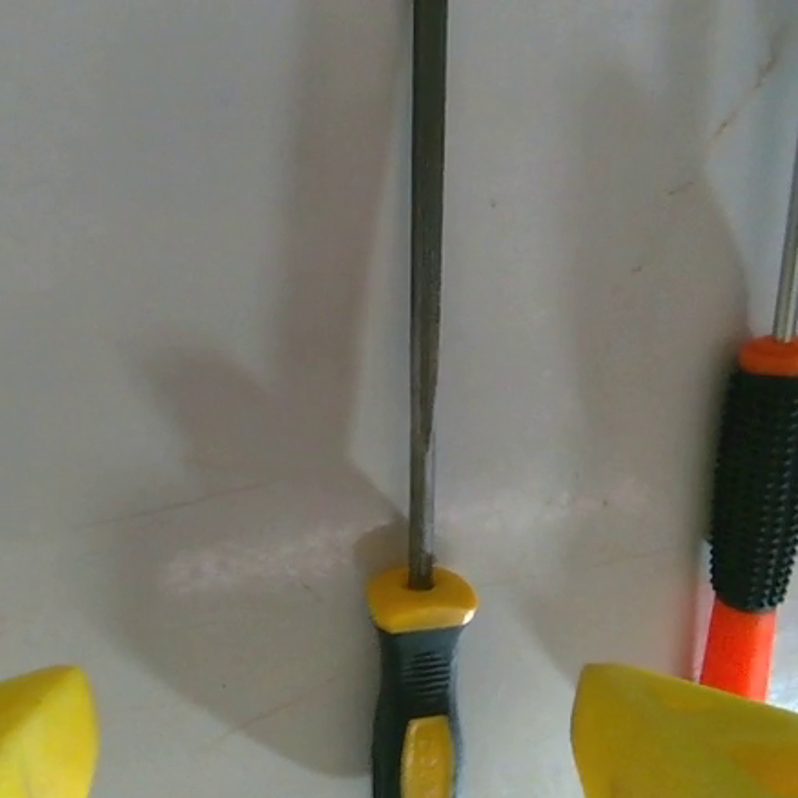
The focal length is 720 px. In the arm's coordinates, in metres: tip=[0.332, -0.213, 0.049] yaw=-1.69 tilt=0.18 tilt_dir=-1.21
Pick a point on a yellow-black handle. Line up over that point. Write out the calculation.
Yellow-black handle: at (416, 729)
Where the gripper would land: (306, 589)
Error right in the picture ≈ 0.016 m
Error up in the picture ≈ -0.022 m
Picture right, in the arm's axes = (cos(yaw), sin(yaw)) = (cos(-1.69), sin(-1.69)) = (-0.119, -0.993)
Picture up, in the arm's axes = (-sin(yaw), cos(yaw)) = (0.993, -0.119)
Move = error right · picture right + error up · picture up = 0.016 · (-0.119, -0.993) + (-0.022) · (0.993, -0.119) = (-0.024, -0.013) m
Target = tip + move = (0.332, -0.213) + (-0.024, -0.013) = (0.308, -0.226) m
Length of the move = √((-0.024)² + (-0.013)²) = 0.027 m
Lined up before moving (within 0.02 m)? 0.027 ≥ 0.02, so no
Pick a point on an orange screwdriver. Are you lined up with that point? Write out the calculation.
Orange screwdriver: at (762, 492)
Where the gripper would land: (306, 589)
Error right in the picture ≈ 0.071 m
Error up in the picture ≈ 0.017 m
Picture right, in the arm's axes = (cos(yaw), sin(yaw)) = (cos(-1.69), sin(-1.69)) = (-0.119, -0.993)
Picture up, in the arm's axes = (-sin(yaw), cos(yaw)) = (0.993, -0.119)
Move = error right · picture right + error up · picture up = 0.071 · (-0.119, -0.993) + 0.017 · (0.993, -0.119) = (0.008, -0.073) m
Target = tip + move = (0.332, -0.213) + (0.008, -0.073) = (0.340, -0.286) m
Length of the move = √(0.008² + (-0.073)²) = 0.073 m
Lined up (within 0.02 m)? 0.073 ≥ 0.02, so no
